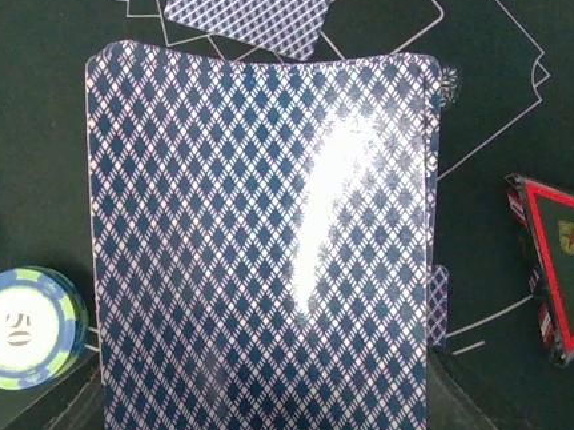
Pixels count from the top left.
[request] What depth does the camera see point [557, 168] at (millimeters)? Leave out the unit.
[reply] 205
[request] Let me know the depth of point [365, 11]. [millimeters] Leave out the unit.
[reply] 209
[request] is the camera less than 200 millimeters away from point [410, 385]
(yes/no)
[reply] yes
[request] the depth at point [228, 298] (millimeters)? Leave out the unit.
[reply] 83
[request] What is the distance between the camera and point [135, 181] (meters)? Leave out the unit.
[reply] 0.08
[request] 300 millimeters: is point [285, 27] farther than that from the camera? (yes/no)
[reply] no
